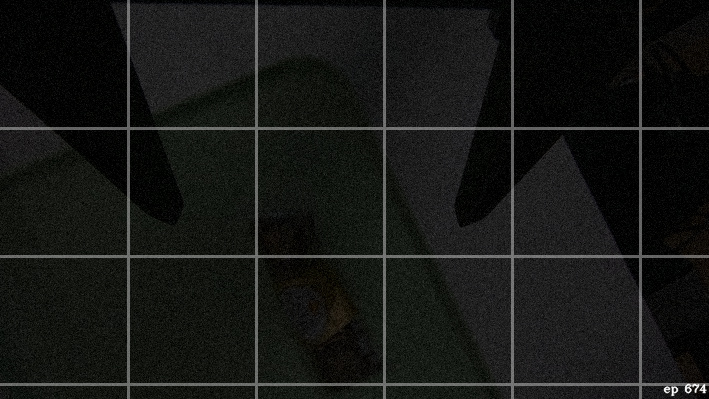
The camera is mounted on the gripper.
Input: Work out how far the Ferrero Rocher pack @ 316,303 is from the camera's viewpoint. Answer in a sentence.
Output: The Ferrero Rocher pack @ 316,303 is at a depth of 213 mm.
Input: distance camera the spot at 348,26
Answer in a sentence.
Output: Looking through the camera, the spot at 348,26 is about 269 mm away.
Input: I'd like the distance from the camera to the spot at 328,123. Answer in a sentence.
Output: The spot at 328,123 has a depth from the camera of 261 mm.
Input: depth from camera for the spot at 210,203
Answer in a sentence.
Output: The spot at 210,203 has a depth from the camera of 245 mm.
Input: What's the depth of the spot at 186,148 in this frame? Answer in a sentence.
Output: Along the camera's viewing axis, the spot at 186,148 is 247 mm out.
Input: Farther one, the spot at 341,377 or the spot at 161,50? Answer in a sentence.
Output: Measured from the camera, the farther of the spot at 341,377 and the spot at 161,50 is the spot at 161,50.
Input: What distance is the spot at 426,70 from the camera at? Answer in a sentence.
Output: The spot at 426,70 has a depth from the camera of 274 mm.
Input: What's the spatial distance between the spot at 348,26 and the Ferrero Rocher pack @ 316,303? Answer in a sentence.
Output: The real-world distance between the spot at 348,26 and the Ferrero Rocher pack @ 316,303 is approximately 200 mm.
